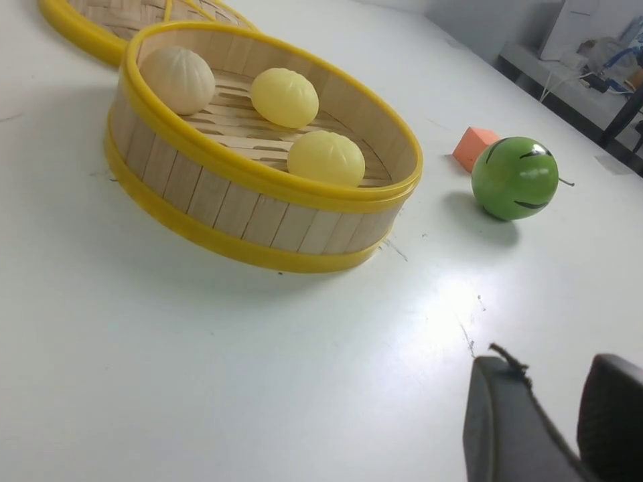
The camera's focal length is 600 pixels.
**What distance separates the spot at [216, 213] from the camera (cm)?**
Approx. 36.4 cm

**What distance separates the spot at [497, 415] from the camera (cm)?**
Approx. 9.4 cm

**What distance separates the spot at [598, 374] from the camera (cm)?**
Approx. 10.7 cm

